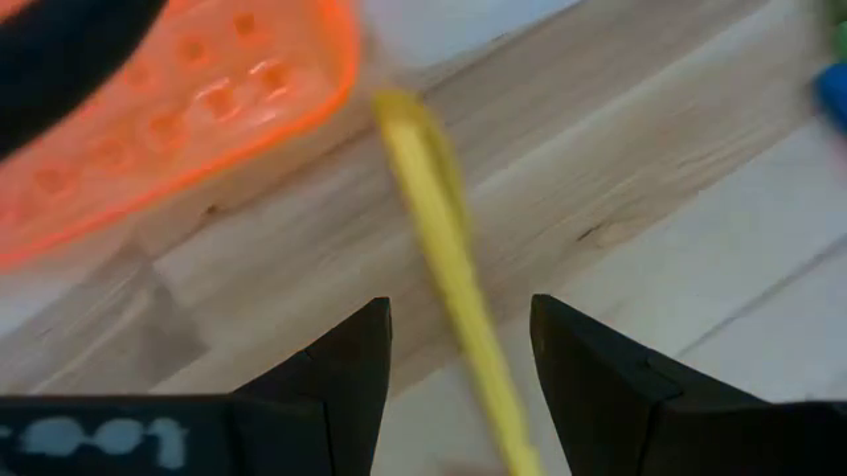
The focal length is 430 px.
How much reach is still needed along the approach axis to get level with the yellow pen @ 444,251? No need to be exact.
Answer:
roughly 27 millimeters
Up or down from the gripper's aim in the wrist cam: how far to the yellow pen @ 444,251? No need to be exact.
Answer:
up: 7 millimeters
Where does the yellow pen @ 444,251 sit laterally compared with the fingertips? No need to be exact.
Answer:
left: 5 millimeters
